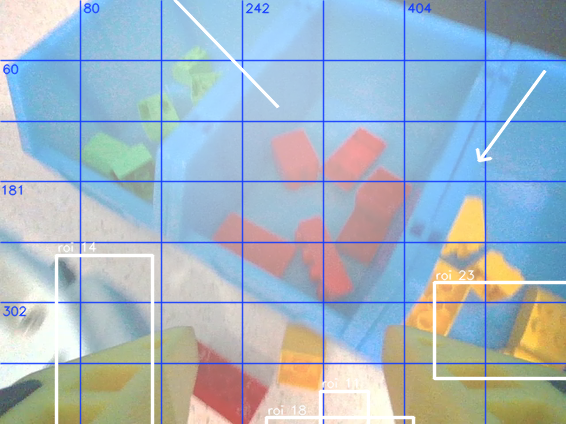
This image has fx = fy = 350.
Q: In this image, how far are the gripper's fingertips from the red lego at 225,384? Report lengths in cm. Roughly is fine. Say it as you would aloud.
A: Seventeen centimetres.
